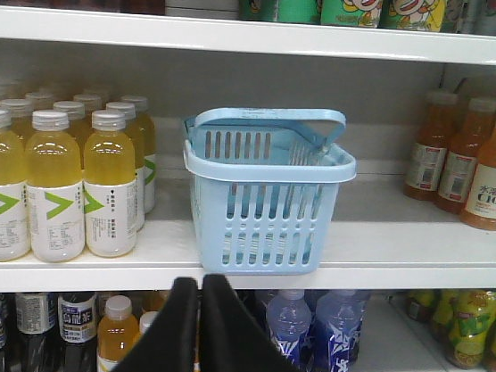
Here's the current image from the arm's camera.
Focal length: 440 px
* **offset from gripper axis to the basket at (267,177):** Right 7.8 cm and down 8.5 cm.
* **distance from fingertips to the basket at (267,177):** 36.8 cm.
